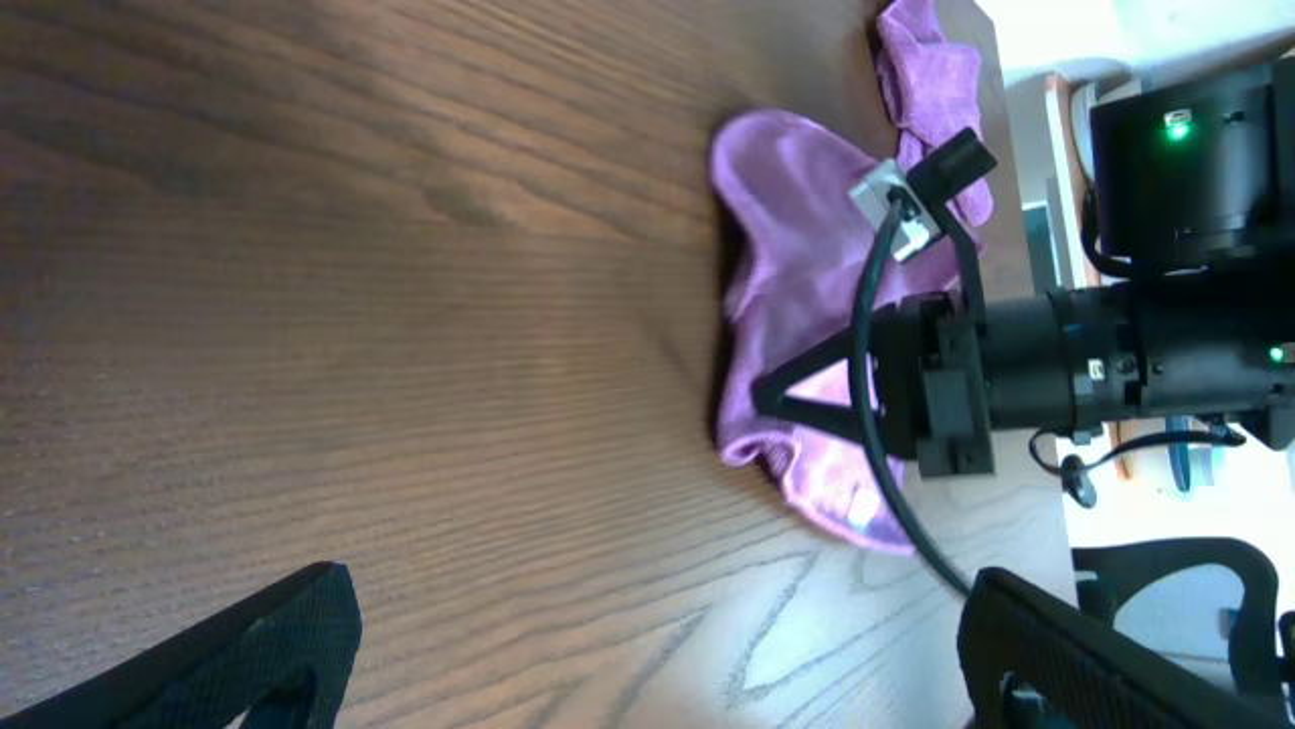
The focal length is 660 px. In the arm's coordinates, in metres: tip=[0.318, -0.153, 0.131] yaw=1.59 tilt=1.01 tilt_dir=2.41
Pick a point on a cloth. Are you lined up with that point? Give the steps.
Cloth: at (790, 169)
Where the gripper would land if lowered straight down: (290, 549)
Error right in the image ≈ 0.244 m
Error up in the image ≈ 0.211 m
Image right, in the arm's axes = (cos(yaw), sin(yaw)) = (cos(1.59), sin(1.59)) = (-0.019, 1.000)
Image up, in the arm's axes = (-sin(yaw), cos(yaw)) = (-1.000, -0.019)
Move = error right * image right + error up * image up = 0.244 * (-0.019, 1.000) + 0.211 * (-1.000, -0.019) = (-0.216, 0.240) m
Goal = tip + move = (0.318, -0.153) + (-0.216, 0.240) = (0.102, 0.087) m
Length of the move = sqrt((-0.216)^2 + 0.240^2) = 0.323 m
Lined up (within 0.02 m)? 0.323 >= 0.02, so no
